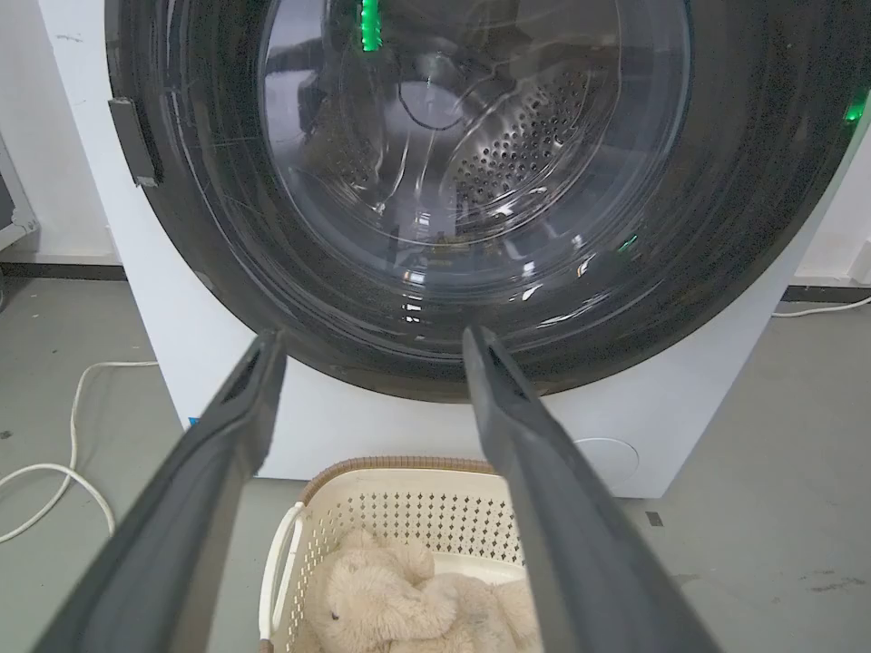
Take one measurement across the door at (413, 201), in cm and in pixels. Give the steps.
Physical size: about 47.3 cm
Opposite edges: (152, 201), (807, 201)
Size in the image = 807 - 152 = 655 px
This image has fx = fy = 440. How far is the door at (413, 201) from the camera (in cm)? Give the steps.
Distance = focal length * physical size / size in the image = 440 * 47.3 / 655 = 31.8 cm
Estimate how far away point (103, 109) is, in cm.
33.4
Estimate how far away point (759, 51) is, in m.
0.259
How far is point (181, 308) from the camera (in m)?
0.440
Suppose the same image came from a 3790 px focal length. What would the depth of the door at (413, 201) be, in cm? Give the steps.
Distance = focal length * physical size / size in the image = 3790 * 47.3 / 655 = 273.7 cm
